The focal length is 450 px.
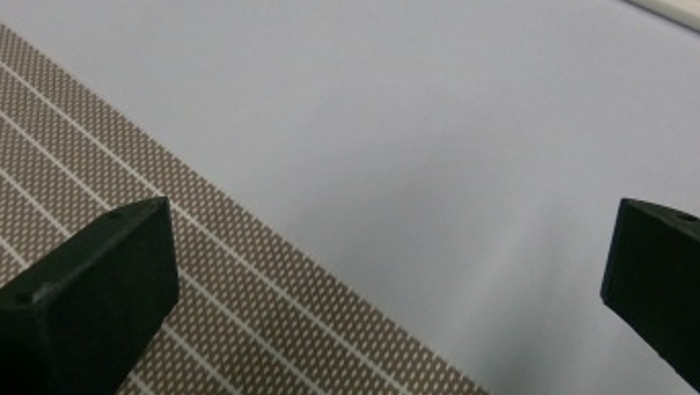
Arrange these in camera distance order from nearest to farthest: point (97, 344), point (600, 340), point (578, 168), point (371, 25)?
point (97, 344), point (600, 340), point (578, 168), point (371, 25)

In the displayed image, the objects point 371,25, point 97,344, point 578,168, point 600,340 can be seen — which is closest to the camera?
point 97,344

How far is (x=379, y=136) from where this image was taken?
0.150m

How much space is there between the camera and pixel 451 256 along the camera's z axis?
0.130m

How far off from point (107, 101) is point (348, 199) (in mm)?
94

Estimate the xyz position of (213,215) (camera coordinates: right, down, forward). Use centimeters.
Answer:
(-4.1, 0.5, 13.3)

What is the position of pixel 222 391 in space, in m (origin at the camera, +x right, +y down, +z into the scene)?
(-0.031, 0.047, 0.109)

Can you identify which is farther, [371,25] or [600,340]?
[371,25]

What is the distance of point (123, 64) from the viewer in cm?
16.5

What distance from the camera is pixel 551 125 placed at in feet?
0.505

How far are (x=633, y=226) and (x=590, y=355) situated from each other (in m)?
0.054

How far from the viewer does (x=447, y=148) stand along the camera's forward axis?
0.148m

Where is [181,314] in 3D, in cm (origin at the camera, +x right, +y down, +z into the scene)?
(-4.5, 3.1, 11.8)

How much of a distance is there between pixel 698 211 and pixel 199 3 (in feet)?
0.648

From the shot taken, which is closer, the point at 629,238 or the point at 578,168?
the point at 629,238

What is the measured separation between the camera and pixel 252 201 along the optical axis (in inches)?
5.38

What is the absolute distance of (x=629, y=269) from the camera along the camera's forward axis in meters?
0.081

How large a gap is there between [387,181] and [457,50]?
0.221 ft

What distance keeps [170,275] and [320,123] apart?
8.2cm

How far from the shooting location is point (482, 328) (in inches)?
4.71

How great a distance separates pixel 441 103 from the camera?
0.158 m

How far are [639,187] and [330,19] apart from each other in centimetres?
12.8

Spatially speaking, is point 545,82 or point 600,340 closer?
point 600,340
